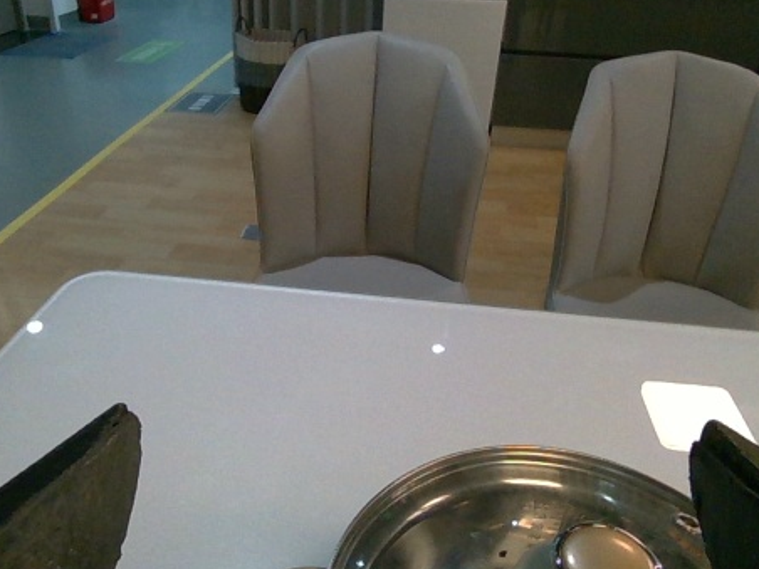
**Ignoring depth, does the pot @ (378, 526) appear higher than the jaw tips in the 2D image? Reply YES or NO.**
NO.

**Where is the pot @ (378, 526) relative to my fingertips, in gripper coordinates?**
Right: 0.6 cm, down: 22.0 cm, forward: 17.2 cm.

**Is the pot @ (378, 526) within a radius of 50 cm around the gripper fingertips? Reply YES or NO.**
YES.

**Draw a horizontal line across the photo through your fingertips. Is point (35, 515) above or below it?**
Below.

